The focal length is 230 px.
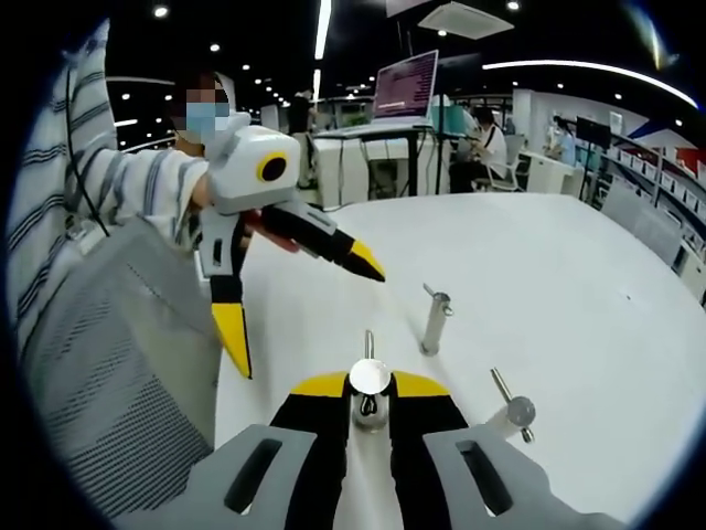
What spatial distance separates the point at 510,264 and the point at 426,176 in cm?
182.9

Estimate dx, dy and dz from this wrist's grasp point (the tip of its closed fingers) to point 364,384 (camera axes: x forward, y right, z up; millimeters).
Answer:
(-21, -4, 6)

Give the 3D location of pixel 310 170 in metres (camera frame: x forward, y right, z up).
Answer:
(3.379, -0.838, 1.560)

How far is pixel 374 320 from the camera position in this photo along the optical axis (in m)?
0.233

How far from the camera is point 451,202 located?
1.679 ft

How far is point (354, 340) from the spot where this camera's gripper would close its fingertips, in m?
0.089

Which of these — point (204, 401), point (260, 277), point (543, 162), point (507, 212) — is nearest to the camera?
point (204, 401)

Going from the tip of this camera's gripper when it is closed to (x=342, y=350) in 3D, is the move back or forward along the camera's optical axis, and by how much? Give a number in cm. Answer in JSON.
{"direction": "forward", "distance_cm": 7.9}

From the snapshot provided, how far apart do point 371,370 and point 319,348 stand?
0.110m

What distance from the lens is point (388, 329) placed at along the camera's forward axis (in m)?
0.222

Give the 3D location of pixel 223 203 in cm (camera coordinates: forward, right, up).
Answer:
(15.3, -10.9, 5.1)

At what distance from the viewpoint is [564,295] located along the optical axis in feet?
0.766

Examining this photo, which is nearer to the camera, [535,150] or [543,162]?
[543,162]

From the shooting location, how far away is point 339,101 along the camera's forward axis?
4.297 m

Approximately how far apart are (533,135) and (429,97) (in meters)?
5.496

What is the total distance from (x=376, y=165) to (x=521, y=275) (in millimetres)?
2224

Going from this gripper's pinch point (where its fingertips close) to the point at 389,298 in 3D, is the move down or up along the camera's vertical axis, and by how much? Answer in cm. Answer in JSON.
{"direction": "up", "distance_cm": 3.0}

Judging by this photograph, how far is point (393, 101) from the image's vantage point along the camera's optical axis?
0.626m

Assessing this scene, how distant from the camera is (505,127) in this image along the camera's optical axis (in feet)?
13.674

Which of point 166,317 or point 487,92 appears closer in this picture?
point 166,317

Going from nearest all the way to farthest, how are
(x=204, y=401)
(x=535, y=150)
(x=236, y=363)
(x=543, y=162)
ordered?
(x=236, y=363) → (x=204, y=401) → (x=543, y=162) → (x=535, y=150)

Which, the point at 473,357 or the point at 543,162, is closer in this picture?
the point at 473,357

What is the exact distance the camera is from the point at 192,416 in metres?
0.139

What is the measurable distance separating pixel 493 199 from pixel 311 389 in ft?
2.083

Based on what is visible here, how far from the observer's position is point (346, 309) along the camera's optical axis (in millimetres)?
247

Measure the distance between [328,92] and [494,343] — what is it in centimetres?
576.9

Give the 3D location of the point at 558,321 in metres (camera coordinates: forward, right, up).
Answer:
(0.201, 0.231, -0.061)
